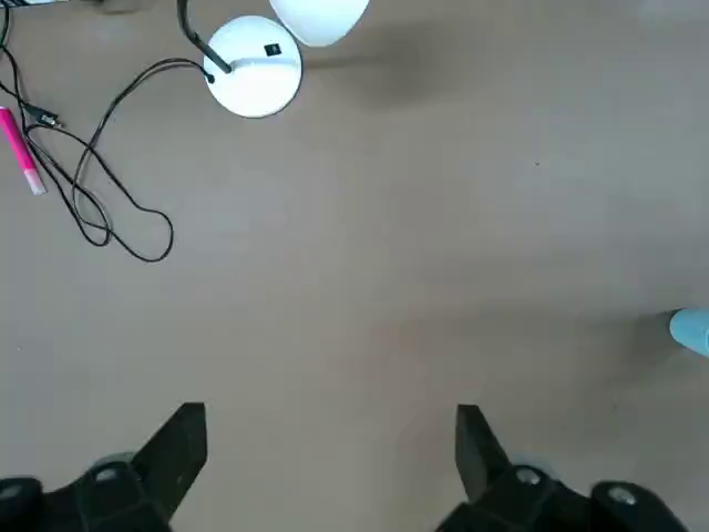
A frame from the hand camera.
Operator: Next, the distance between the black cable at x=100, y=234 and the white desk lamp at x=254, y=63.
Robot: about 34.3 cm
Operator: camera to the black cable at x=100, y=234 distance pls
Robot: about 64.6 cm
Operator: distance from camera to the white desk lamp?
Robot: about 61.1 cm
